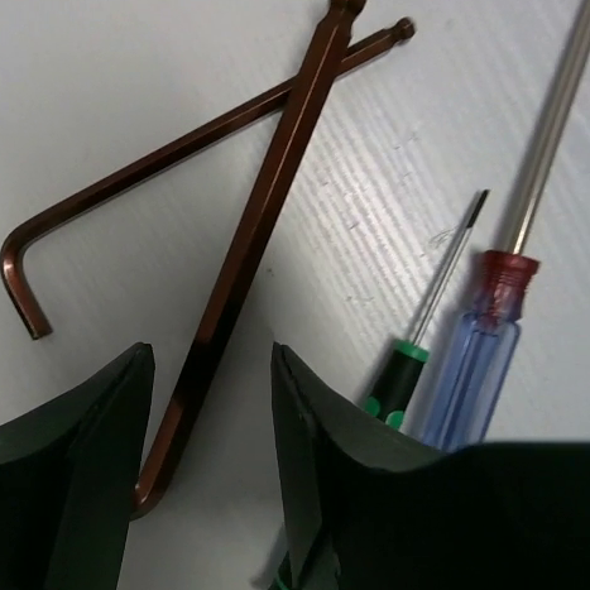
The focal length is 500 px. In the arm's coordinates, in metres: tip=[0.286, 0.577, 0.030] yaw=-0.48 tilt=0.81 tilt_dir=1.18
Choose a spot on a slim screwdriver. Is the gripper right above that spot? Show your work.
Slim screwdriver: at (396, 385)
Spot straight below the gripper: (211, 355)
Gap right in the picture: about 0.054 m
Gap up in the picture: about -0.007 m
Picture right, in the arm's axes = (cos(yaw), sin(yaw)) = (cos(-0.48), sin(-0.48)) = (0.887, -0.462)
Picture up, in the arm's axes = (-sin(yaw), cos(yaw)) = (0.462, 0.887)
Move = gap right * picture right + gap up * picture up = 0.054 * (0.887, -0.462) + (-0.007) * (0.462, 0.887) = (0.045, -0.031) m
Goal = tip + move = (0.286, 0.577) + (0.045, -0.031) = (0.331, 0.546) m
Distance to move = sqrt(0.045^2 + (-0.031)^2) = 0.055 m
Lined up (within 0.02 m)? 0.055 >= 0.02, so no
